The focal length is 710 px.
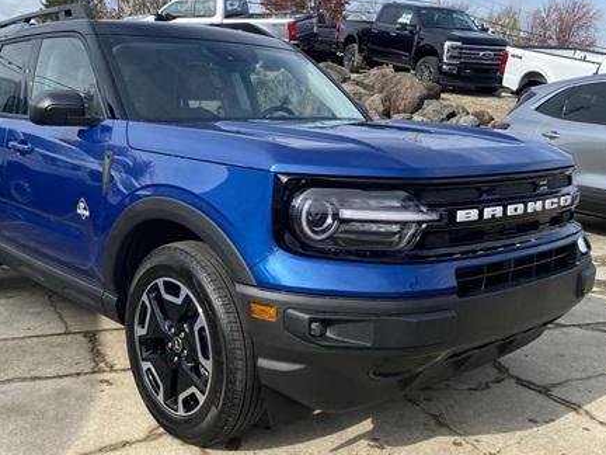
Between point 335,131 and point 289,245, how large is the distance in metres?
0.82

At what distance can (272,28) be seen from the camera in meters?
16.2

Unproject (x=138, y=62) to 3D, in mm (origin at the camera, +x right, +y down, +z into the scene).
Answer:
(-851, -852, 3594)

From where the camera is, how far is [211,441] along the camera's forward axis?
287 centimetres

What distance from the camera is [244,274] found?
8.46 feet

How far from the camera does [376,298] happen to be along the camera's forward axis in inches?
95.8

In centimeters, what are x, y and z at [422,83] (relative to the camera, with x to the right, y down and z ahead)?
(233, -281, 1404)

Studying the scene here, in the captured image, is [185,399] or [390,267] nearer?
[390,267]

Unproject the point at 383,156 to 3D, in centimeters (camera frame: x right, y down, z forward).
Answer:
(29, -26, 259)

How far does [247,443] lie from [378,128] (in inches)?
61.5

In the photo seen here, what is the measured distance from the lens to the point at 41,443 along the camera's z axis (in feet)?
9.89

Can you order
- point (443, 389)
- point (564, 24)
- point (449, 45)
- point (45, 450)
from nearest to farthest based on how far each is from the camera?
point (45, 450), point (443, 389), point (449, 45), point (564, 24)

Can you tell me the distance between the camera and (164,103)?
11.3 feet

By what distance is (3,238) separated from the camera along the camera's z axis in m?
4.35

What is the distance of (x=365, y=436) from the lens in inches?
125

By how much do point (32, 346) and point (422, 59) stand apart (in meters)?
13.1

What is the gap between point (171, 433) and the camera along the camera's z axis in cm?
301

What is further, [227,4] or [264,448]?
[227,4]

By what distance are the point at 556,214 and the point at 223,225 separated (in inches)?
58.4

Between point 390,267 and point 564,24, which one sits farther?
point 564,24

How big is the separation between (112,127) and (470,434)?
2.15 m

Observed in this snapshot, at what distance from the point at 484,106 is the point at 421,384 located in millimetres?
12974

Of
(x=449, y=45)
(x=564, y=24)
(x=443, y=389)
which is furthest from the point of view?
(x=564, y=24)
